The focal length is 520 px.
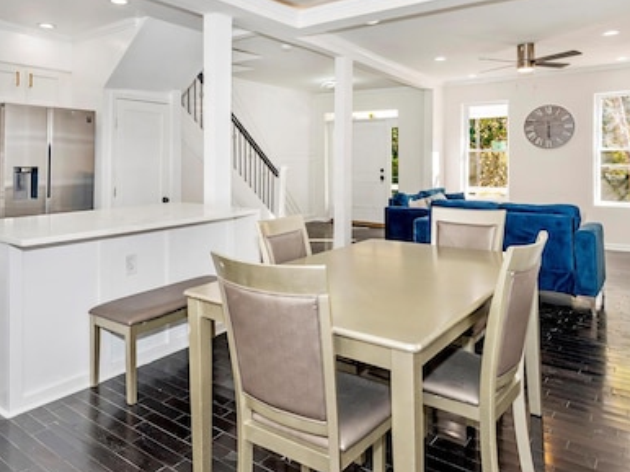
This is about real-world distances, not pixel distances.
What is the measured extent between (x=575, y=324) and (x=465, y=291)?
2.72 m

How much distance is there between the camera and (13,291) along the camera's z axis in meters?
2.53

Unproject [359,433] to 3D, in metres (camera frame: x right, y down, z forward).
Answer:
(0.13, 0.61, 1.70)

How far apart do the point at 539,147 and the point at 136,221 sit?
7.00 metres

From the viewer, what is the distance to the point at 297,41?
207 inches

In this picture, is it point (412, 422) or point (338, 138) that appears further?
point (338, 138)

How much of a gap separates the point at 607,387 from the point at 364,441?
2137 millimetres

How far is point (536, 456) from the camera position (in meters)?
2.49

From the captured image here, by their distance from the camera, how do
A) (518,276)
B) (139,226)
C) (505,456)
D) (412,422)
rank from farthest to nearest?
1. (139,226)
2. (505,456)
3. (518,276)
4. (412,422)

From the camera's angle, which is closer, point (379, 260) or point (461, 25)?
point (379, 260)

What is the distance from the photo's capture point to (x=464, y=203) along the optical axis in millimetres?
5302

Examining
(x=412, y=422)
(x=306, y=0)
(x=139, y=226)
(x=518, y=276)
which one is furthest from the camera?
(x=306, y=0)

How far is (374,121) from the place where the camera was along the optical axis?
9.92 metres

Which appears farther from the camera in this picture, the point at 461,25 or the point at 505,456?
the point at 461,25

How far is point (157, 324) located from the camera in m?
2.87

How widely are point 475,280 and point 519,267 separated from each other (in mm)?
446

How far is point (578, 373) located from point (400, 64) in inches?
204

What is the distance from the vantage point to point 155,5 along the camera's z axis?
13.9ft

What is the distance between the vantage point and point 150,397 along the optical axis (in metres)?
2.87

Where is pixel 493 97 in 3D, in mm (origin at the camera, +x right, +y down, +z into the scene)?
(2854, -2280, 8624)

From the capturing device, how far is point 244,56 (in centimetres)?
650

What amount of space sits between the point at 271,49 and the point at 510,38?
2.75 metres

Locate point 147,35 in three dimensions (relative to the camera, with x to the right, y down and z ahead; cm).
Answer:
(-163, -196, 475)
